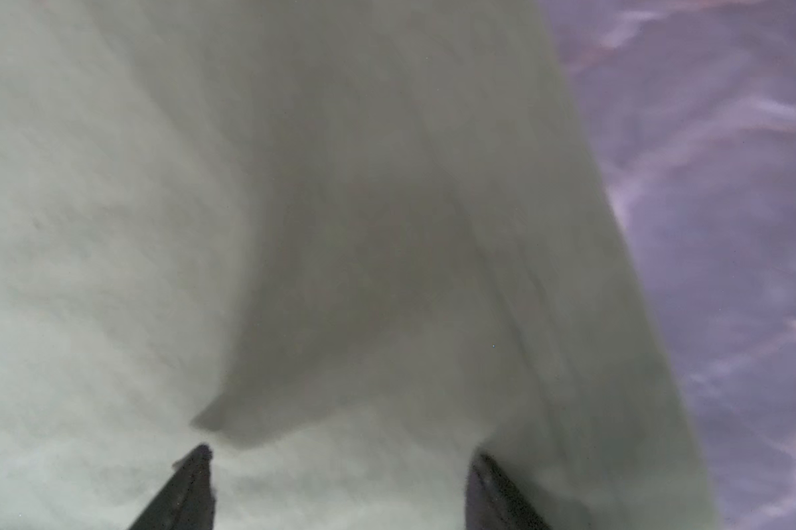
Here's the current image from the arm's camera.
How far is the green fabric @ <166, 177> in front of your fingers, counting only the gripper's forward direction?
1.8 cm
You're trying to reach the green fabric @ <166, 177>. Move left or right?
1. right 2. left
2
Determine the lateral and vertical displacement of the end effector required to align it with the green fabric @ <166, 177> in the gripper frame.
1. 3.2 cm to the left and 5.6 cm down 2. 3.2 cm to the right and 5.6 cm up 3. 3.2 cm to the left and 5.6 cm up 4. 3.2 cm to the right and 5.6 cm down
3
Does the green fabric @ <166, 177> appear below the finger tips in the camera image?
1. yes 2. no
2
